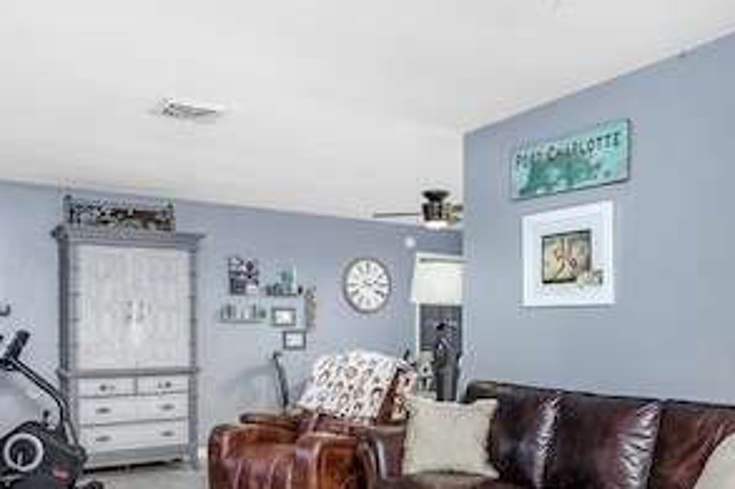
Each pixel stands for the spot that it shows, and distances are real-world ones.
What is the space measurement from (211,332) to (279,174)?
1.86 m

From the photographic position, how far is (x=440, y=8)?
9.74 feet

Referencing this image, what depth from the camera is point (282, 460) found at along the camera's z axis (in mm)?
3988

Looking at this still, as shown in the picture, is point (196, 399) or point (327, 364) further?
point (196, 399)

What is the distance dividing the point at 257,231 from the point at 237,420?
186 centimetres

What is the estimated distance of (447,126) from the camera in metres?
4.56

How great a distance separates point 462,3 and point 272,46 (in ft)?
3.01

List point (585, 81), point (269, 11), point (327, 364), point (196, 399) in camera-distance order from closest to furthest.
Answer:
point (269, 11), point (585, 81), point (327, 364), point (196, 399)

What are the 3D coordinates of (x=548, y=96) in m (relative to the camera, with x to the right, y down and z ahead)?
(0.98, -0.77, 3.97)

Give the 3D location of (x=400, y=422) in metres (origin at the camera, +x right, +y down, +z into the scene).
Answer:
(0.22, 1.17, 4.56)

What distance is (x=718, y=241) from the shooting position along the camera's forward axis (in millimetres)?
3064

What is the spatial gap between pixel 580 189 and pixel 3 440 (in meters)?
4.43

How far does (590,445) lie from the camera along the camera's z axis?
117 inches

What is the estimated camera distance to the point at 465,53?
342 cm

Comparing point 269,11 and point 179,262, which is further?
point 179,262

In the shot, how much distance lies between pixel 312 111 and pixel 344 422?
1.91m

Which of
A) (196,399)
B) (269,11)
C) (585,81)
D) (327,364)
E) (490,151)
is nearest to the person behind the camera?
(269,11)

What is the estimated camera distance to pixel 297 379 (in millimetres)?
7258

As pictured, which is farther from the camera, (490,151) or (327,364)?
(327,364)

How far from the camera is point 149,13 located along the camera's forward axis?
3.09m

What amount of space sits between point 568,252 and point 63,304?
434cm

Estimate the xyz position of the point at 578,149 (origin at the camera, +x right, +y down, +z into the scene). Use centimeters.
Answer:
(112, -48, 382)

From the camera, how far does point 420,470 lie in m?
3.42
